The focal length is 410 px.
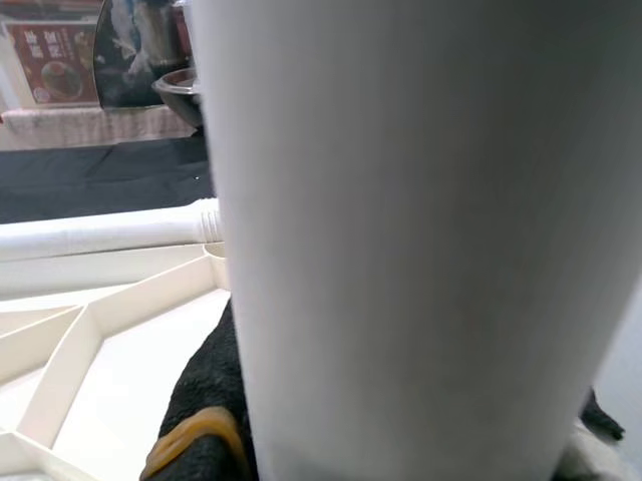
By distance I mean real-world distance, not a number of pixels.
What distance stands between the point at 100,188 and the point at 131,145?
187mm

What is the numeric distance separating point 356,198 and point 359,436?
3.9 cm

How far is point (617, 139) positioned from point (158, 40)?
1.106 metres

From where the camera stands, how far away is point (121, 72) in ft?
3.080

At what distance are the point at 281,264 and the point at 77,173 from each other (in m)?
0.680

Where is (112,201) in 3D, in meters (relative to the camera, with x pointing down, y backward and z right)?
(-0.047, -0.525, -0.274)

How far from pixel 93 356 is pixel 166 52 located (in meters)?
0.907

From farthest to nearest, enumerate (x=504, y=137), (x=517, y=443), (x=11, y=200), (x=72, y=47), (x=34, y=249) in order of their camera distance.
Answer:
(x=72, y=47)
(x=11, y=200)
(x=34, y=249)
(x=517, y=443)
(x=504, y=137)

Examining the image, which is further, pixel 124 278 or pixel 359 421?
pixel 124 278

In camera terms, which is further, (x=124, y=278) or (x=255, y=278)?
(x=124, y=278)

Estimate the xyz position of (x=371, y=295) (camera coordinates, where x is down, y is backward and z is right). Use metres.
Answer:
(0.008, -0.055, 0.006)

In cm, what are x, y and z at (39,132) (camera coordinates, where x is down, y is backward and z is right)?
(-25.6, -98.0, -68.9)

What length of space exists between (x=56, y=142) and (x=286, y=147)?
1.170 m

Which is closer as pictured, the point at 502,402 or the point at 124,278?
the point at 502,402

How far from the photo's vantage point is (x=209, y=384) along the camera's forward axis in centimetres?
7.2

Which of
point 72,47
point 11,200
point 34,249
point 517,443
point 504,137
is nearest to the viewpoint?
point 504,137

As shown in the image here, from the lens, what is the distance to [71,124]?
0.980 m

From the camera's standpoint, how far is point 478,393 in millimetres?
60

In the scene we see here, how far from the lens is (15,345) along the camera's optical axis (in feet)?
0.849

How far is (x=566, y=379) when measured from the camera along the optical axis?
6.3 centimetres

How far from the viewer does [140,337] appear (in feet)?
0.958

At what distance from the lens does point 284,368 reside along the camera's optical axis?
0.209 feet

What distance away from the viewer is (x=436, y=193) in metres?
0.048
